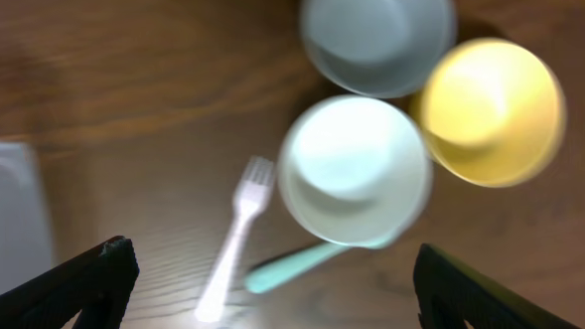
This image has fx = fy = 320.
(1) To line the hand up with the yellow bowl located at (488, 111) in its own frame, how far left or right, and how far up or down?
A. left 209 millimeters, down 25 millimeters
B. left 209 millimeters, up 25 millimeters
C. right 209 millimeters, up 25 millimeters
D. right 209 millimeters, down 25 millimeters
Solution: D
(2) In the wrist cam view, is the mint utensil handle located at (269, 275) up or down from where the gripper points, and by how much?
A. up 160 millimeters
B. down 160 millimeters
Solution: B
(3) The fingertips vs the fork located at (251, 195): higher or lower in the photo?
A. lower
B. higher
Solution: A
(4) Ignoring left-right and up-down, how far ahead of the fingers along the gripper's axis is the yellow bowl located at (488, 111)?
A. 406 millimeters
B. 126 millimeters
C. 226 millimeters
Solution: C
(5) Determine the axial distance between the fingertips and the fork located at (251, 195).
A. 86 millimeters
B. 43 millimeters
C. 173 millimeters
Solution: C
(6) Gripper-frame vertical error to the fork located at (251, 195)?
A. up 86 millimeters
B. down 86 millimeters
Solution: B
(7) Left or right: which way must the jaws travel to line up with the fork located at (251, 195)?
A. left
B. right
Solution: A
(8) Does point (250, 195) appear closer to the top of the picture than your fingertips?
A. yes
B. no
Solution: A
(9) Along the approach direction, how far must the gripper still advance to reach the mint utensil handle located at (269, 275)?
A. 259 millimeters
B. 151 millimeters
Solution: B
